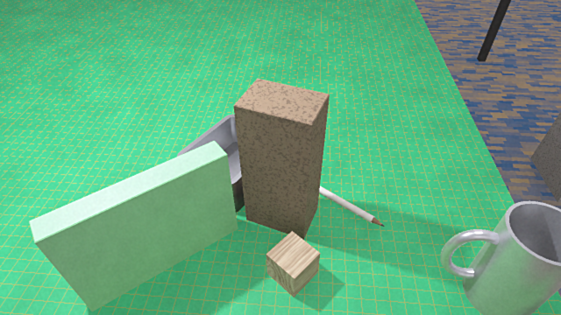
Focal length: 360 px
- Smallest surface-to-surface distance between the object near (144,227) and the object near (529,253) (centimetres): 21.4
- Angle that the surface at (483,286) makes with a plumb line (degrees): 0
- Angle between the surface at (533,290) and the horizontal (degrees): 90
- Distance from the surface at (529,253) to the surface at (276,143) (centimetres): 22.3
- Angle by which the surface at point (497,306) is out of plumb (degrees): 0
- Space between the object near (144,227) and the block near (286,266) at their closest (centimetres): 6.6
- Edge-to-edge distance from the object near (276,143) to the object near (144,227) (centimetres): 1.5
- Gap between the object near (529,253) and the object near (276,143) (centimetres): 13.6
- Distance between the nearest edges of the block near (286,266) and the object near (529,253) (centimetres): 11.5
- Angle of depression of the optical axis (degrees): 43
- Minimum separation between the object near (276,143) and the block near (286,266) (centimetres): 1.9
